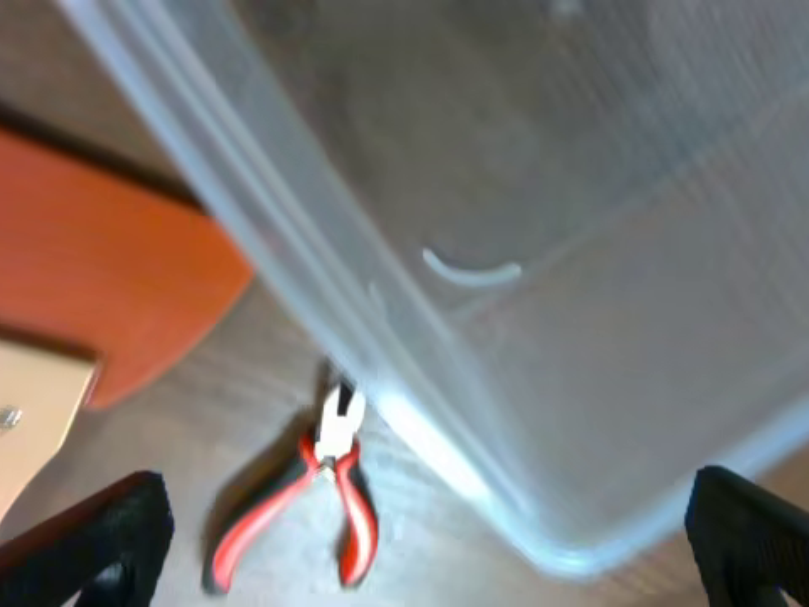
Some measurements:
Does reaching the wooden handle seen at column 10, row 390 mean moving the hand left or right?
left
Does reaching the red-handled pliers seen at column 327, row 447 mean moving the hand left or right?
left
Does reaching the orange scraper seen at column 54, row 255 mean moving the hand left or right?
left
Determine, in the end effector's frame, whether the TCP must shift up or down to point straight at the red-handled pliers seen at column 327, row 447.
down
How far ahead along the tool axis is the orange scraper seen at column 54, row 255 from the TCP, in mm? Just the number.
70
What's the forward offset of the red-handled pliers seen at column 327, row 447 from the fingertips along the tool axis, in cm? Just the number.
9.2
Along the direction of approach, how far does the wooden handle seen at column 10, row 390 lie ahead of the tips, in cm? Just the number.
5.8
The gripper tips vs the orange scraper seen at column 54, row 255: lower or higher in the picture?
lower
